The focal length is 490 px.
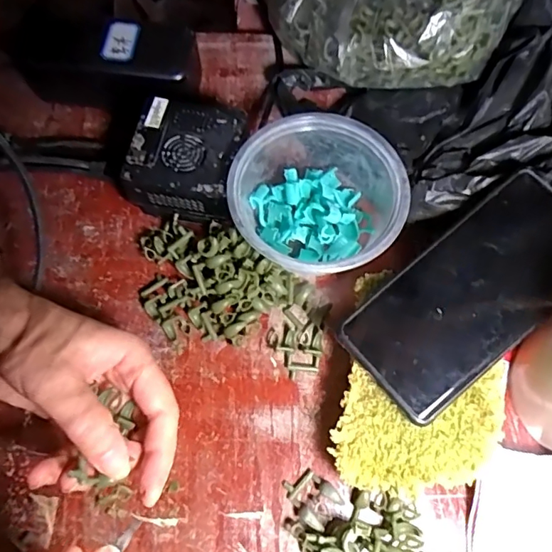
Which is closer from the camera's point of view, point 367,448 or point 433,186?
point 367,448

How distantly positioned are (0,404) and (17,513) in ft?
0.228

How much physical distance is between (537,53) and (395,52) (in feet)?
0.330

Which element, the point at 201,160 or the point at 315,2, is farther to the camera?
the point at 315,2

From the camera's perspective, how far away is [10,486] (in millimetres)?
310

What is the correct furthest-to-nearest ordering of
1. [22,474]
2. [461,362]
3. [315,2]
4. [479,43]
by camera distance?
[315,2] > [479,43] > [22,474] > [461,362]

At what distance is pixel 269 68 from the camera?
43.4cm

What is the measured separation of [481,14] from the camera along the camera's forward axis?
1.108ft

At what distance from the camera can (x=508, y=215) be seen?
0.305 metres

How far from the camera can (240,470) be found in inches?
12.40

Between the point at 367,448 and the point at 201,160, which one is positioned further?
the point at 201,160

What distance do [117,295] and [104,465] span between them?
0.459 feet

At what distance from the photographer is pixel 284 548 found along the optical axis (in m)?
0.299

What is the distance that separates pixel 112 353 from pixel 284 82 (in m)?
0.256

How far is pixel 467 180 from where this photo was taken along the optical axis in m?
0.329

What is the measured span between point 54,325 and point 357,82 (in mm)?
283

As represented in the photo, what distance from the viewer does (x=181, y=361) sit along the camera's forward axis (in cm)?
33.9

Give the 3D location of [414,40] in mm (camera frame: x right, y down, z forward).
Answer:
(97, -166, 345)

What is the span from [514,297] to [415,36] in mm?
194

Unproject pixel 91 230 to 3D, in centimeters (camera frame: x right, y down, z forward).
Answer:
(-14.1, -3.4, 37.5)

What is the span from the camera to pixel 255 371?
0.338m

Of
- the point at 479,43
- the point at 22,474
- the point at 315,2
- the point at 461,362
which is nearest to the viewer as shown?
the point at 461,362

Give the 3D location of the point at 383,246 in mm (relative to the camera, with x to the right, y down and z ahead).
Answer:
(67, -18, 308)
